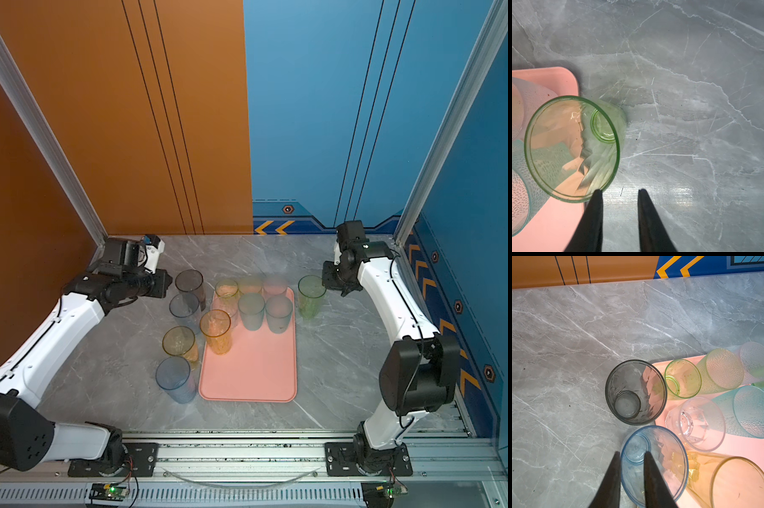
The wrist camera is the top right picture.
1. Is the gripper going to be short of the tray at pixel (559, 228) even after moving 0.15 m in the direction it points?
Nope.
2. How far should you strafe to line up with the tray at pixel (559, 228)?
116 mm to the left.
